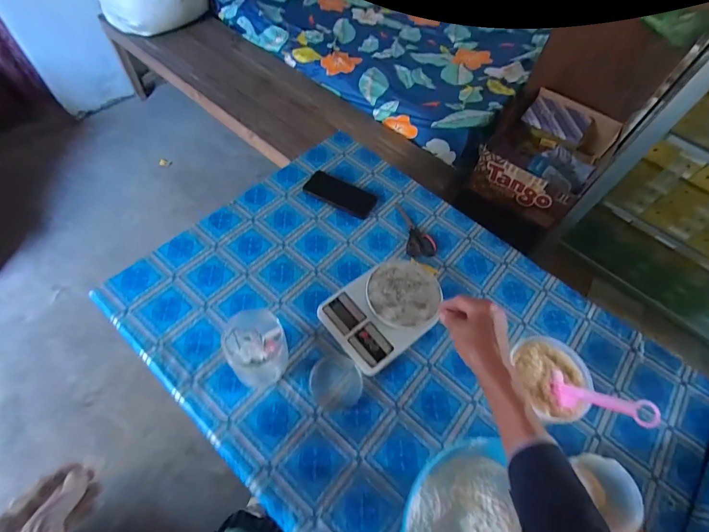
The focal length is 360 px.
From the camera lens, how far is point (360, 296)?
676mm

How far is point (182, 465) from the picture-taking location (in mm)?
1155

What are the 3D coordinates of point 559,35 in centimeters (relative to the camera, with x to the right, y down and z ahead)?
(67.2, -75.6, 117.3)

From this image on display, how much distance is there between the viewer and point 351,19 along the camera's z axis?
1612 mm

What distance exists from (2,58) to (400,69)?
167.0 cm

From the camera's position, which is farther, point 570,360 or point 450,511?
point 570,360

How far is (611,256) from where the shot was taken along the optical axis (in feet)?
4.445

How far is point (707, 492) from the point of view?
1.845 ft

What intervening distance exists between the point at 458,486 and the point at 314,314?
35.4 cm

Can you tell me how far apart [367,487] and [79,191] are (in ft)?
4.995

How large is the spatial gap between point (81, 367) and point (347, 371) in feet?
3.690

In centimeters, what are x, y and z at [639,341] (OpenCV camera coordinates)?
(55.8, 14.7, 70.1)

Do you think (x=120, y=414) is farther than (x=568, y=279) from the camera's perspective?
No

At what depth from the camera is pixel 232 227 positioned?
763 mm

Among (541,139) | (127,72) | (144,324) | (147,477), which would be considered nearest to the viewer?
(144,324)

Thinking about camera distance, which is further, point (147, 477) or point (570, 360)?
point (147, 477)

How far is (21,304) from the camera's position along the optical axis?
1297 millimetres

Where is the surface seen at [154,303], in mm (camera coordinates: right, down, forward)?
(-370, 69, 664)

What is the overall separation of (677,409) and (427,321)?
0.469 meters

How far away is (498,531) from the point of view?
18.22 inches

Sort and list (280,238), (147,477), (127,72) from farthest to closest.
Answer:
(127,72), (147,477), (280,238)

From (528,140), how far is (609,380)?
95.8 cm

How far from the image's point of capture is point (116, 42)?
158.4 centimetres
